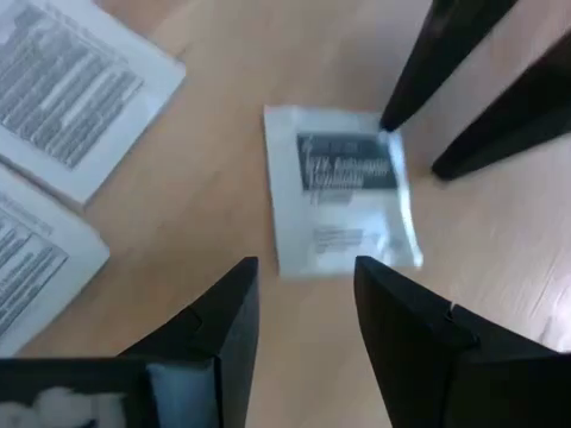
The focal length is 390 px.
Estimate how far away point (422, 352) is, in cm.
7.0
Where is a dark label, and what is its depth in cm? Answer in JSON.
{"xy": [345, 161], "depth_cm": 13.5}
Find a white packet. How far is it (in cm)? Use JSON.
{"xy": [340, 190], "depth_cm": 13.2}
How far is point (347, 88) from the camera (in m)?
0.142
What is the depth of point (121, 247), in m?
0.107
